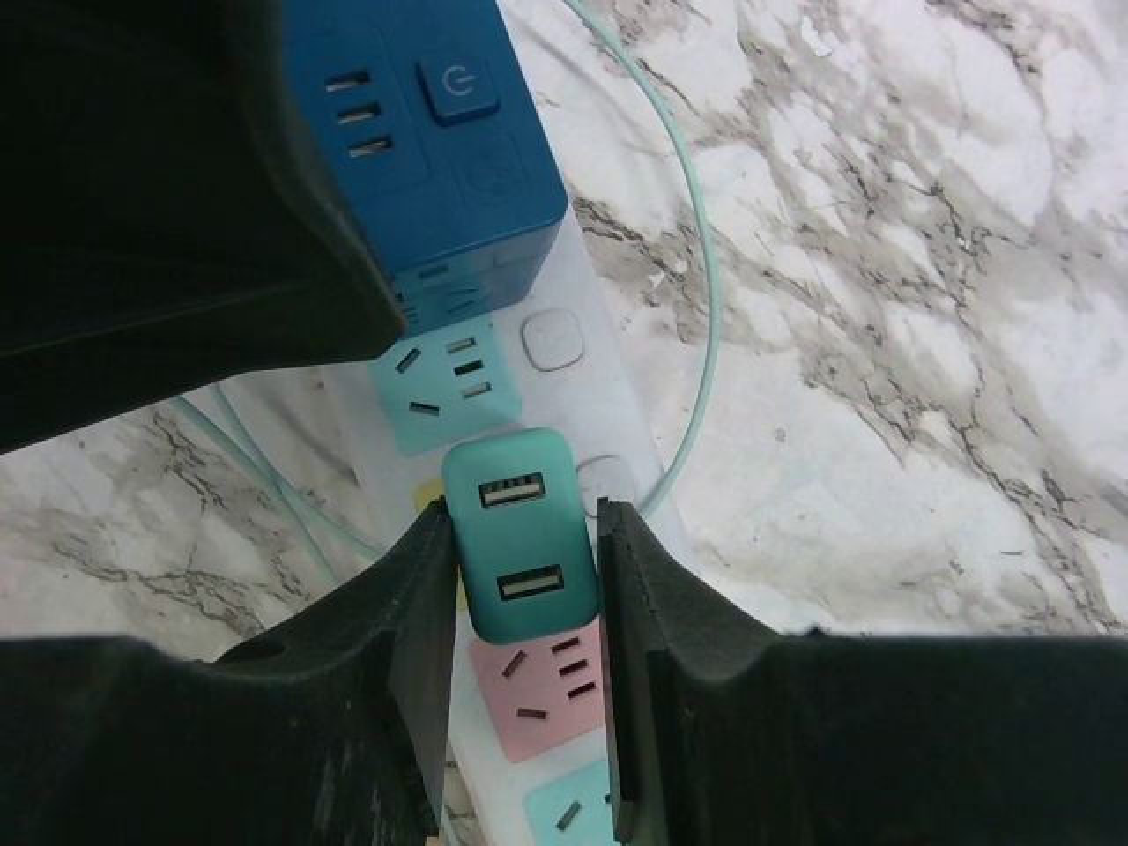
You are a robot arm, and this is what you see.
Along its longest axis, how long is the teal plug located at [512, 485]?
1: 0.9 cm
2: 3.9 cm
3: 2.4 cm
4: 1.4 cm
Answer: 2
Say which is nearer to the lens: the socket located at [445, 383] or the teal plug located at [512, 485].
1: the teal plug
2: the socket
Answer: 1
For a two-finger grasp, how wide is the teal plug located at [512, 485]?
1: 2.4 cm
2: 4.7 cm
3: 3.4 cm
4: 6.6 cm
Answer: 1
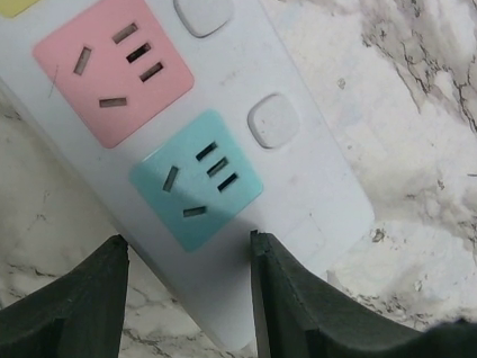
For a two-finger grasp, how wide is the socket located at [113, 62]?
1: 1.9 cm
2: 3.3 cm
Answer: 2
